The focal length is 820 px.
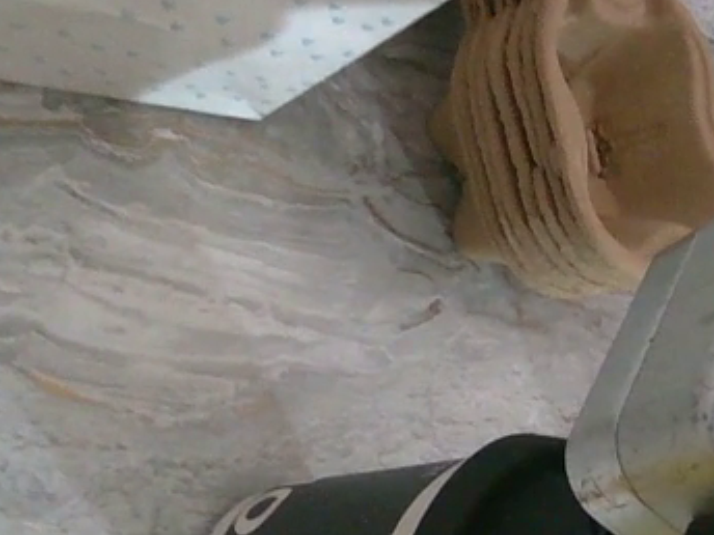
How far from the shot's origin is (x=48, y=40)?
213 mm

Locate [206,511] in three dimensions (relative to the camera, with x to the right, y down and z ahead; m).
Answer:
(-0.047, 0.076, 0.248)

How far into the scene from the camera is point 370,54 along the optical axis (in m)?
0.319

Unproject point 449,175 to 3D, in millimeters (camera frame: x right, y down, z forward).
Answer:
(37, -37, 332)

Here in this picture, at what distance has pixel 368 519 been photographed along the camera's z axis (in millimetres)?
182

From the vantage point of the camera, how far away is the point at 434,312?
0.315m

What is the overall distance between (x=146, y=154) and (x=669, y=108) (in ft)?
0.637

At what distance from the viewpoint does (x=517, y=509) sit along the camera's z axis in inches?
6.40

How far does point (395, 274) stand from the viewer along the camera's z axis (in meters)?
0.307

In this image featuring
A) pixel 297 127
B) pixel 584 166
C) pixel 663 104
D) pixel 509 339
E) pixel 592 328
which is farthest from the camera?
pixel 592 328

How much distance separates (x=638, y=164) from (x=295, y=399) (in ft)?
0.538

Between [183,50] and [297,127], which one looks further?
[297,127]

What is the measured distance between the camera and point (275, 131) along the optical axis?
28.7cm

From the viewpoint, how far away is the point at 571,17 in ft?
0.917

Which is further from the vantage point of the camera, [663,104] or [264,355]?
[663,104]

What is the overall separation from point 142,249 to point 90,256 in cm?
1.6

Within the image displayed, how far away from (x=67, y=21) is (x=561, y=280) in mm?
171

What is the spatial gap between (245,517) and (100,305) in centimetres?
7.5

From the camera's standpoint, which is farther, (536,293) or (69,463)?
(536,293)

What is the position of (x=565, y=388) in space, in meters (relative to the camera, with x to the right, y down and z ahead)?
(0.091, 0.053, 0.350)

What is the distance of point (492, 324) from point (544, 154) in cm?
9.7

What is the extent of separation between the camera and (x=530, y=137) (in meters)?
0.258

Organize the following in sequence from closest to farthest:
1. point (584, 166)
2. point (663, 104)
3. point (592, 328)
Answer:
point (584, 166) < point (663, 104) < point (592, 328)
